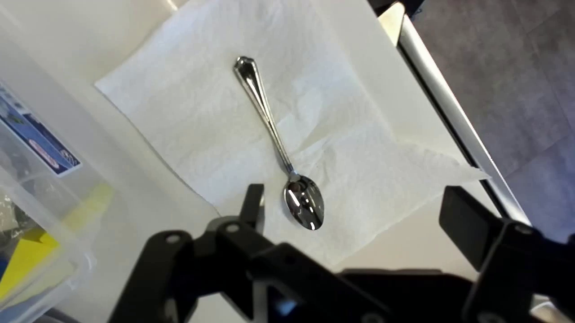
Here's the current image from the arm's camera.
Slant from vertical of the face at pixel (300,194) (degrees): 82
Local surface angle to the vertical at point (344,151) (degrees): 89
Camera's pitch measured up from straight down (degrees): 20
